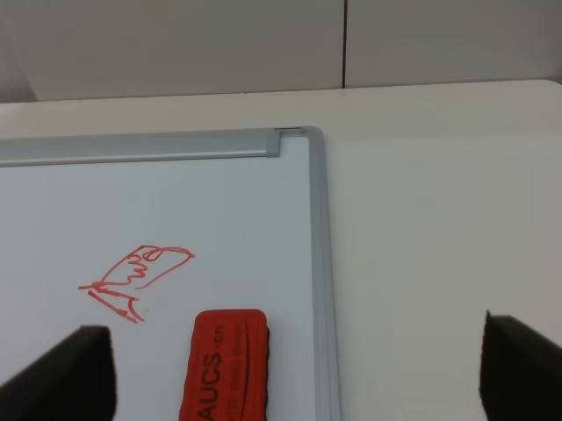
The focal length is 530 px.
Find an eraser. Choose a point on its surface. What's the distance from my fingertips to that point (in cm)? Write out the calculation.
Where the fingertips would meet: at (300, 349), depth ≈ 12.0 cm
Eraser: at (224, 369), depth ≈ 38.1 cm
Forward = object depth − fingertip depth = 38.1 − 12.0 = 26.1 cm
Right of the fingertips ≈ -4.4 cm
Down from the fingertips ≈ 8.1 cm
Distance = √(forward² + right² + down²) = √(26.1² + (-4.4)² + 8.1²) = 27.7 cm
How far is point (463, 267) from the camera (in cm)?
46.4
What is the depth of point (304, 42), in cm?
66.9
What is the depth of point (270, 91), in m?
0.715
